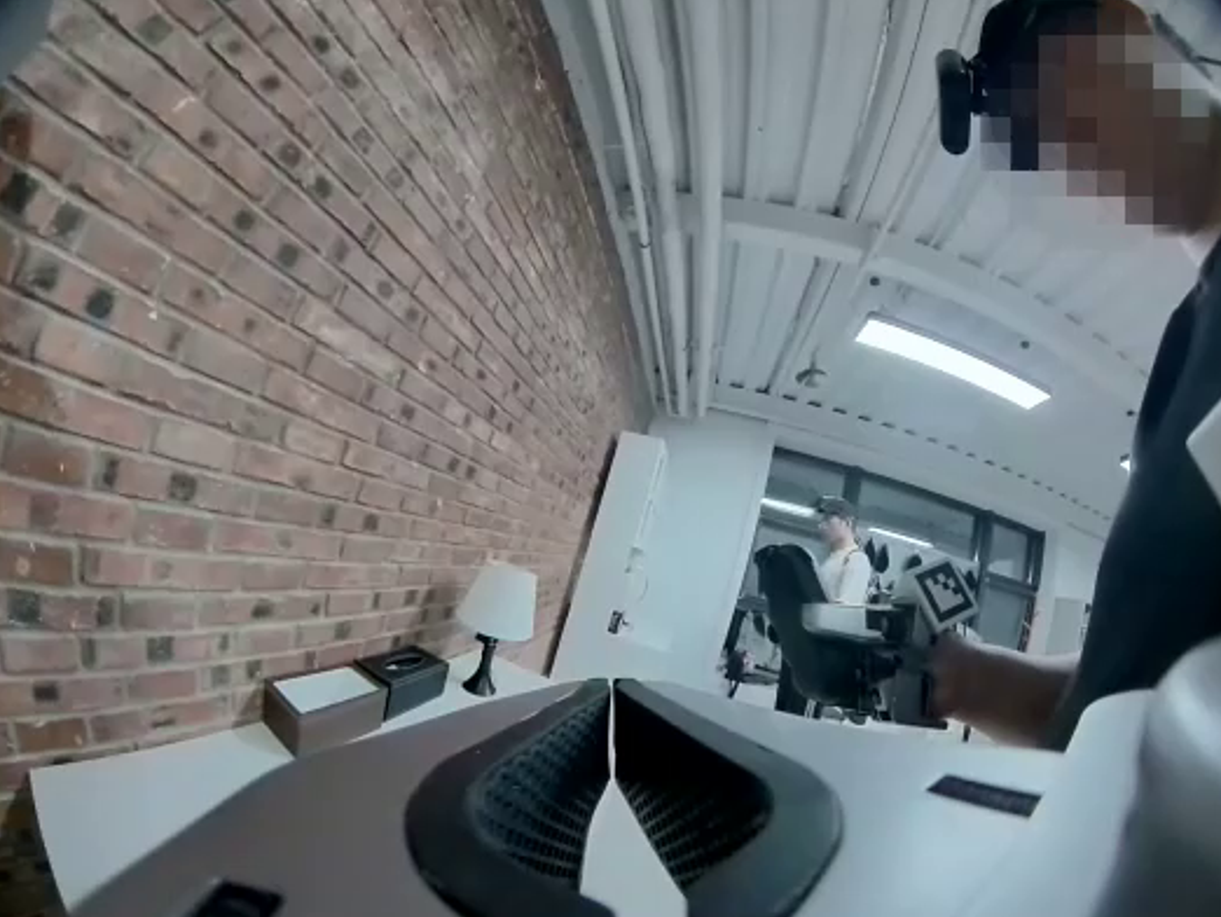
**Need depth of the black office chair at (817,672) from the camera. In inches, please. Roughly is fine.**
11 inches

